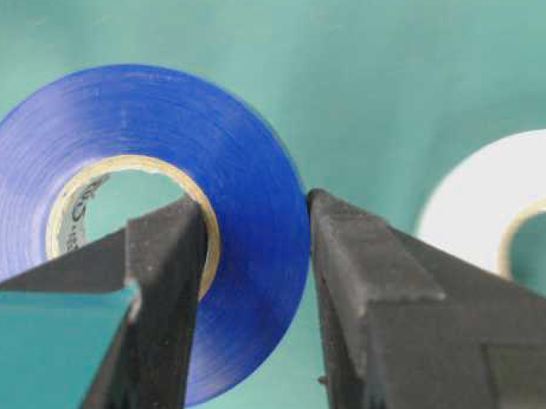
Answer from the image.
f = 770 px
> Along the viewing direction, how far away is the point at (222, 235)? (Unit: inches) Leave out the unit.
5.8
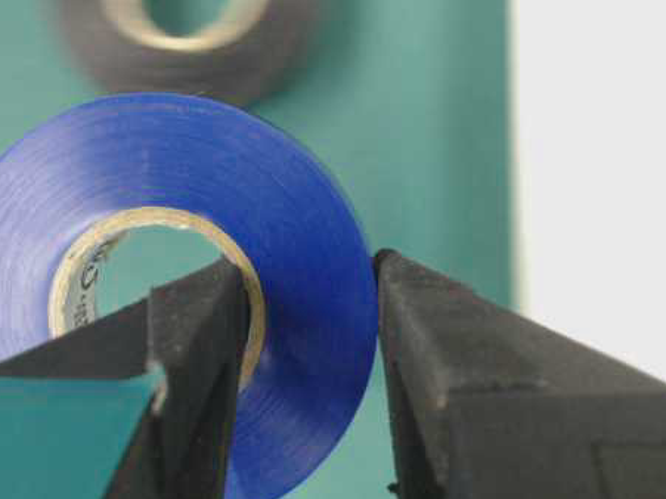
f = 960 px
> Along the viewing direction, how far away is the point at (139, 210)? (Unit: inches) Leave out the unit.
6.0
